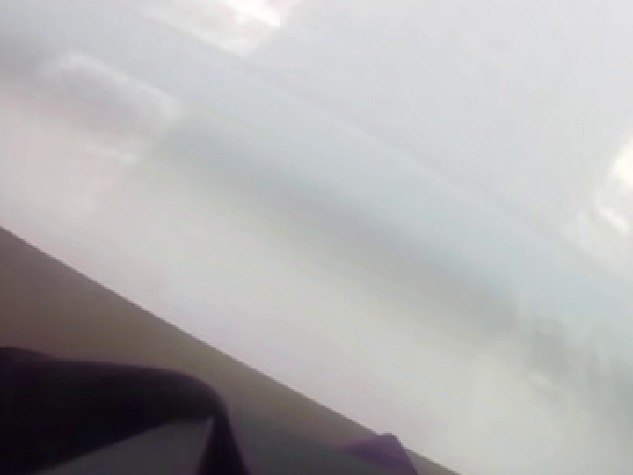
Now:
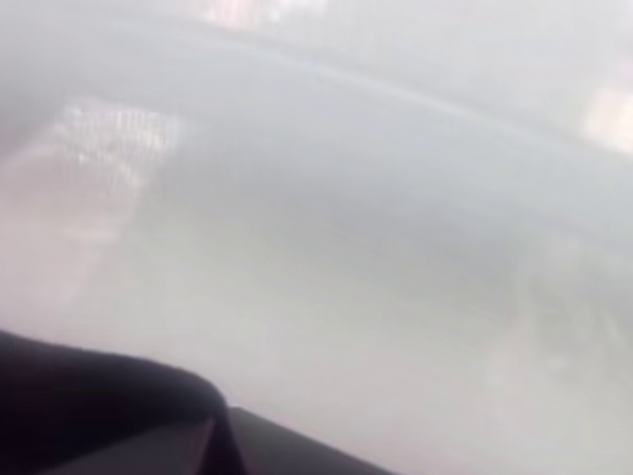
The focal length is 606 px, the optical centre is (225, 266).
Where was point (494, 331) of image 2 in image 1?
[404, 300]
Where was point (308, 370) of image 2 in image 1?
[293, 299]
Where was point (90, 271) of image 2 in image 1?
[177, 216]
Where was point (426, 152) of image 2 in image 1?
[379, 193]
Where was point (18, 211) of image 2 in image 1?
[141, 172]
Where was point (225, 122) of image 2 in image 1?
[276, 154]
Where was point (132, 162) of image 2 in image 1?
[219, 162]
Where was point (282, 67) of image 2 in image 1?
[311, 134]
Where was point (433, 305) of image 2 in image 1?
[370, 277]
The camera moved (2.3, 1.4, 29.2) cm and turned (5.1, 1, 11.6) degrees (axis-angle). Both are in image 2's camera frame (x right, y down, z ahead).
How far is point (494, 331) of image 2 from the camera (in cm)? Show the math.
Match in image 1: (404, 300)
Lens distortion: too large to triangulate
Depth by eye ≈ 36.9 cm
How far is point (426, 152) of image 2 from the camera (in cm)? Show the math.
Match in image 1: (379, 193)
Lens distortion: too large to triangulate
Depth by eye ≈ 32.1 cm
